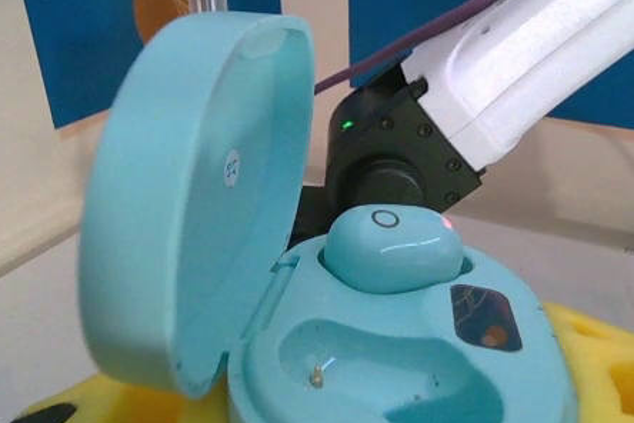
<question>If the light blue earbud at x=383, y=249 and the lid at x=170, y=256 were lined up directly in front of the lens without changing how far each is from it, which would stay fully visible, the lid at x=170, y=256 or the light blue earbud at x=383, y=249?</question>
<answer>The lid.</answer>
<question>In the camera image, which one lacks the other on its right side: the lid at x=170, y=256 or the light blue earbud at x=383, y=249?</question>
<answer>The light blue earbud.</answer>
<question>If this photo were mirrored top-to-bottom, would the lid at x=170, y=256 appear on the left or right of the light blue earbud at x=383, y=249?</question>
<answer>Left.</answer>
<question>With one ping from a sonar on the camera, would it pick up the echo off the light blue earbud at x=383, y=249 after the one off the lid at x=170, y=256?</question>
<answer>Yes.</answer>
